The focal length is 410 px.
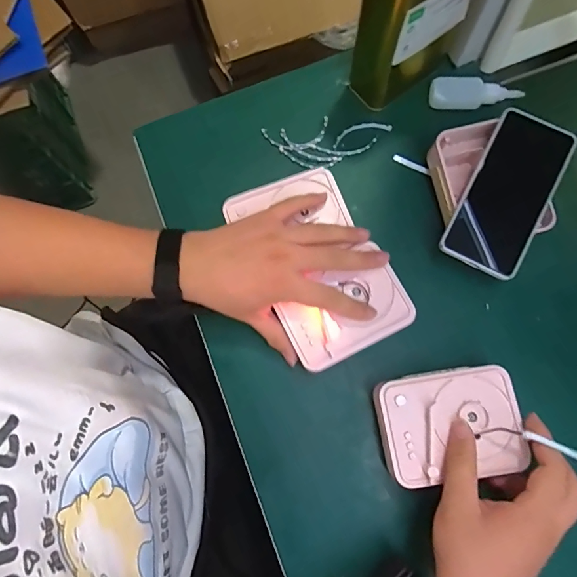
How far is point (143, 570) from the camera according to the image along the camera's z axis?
36.1 cm

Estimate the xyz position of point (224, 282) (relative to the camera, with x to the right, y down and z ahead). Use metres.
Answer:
(-0.060, -0.006, 0.386)

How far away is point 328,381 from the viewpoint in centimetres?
44.1

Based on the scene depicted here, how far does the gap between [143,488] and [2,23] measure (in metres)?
0.974

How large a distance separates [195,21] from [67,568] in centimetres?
154.3

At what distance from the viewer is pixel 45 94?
3.936 ft

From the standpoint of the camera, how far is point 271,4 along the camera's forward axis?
40.48 inches

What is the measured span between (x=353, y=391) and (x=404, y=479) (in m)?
0.096

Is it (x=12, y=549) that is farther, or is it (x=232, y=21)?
(x=232, y=21)

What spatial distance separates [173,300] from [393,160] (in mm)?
302

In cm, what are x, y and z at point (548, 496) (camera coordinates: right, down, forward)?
(20.9, 16.7, 33.2)

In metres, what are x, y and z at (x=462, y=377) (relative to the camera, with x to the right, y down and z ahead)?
(0.167, 0.085, 0.396)

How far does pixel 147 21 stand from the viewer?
4.288 ft

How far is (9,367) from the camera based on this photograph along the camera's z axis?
279 mm

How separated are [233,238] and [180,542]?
32.4 cm

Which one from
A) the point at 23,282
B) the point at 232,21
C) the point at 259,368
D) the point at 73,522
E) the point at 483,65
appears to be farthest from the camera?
the point at 232,21

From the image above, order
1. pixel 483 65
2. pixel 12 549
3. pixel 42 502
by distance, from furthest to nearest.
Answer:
pixel 483 65 → pixel 42 502 → pixel 12 549

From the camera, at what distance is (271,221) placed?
40.3 centimetres

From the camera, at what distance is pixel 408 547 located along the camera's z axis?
395mm

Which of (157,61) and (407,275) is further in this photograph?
(157,61)

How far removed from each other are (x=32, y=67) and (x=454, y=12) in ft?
2.738

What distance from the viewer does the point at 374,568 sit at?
1.298 ft

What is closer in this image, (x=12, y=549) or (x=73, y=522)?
(x=12, y=549)
